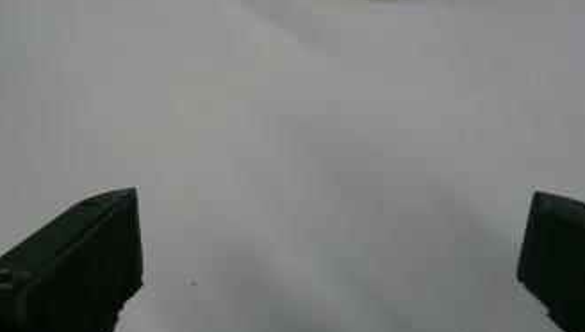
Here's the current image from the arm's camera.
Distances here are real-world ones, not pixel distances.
Prompt: How far is the point at [218, 72] to the point at [371, 222]? Round it. Say it as you would aloud.
Response: twelve centimetres

Prompt: How far does the point at [218, 72] lie from the point of view of this shot? Round it. Say it as you would aloud.
Response: twenty-two centimetres

Prompt: what depth is the point at [371, 222] at
Round it. Say it as you would aloud.
Response: fifteen centimetres

Prompt: Compute the depth of the point at [47, 220] in camera coordinates. Round it. Say it as you would aloud.
Response: seventeen centimetres

Prompt: What's the distance to the point at [464, 290] from the camera position? Round it. Say it as you would aloud.
Response: thirteen centimetres

Prompt: how much behind the point at [459, 320] is the point at [150, 282]
Round it. Say it as you would aloud.
Response: two centimetres

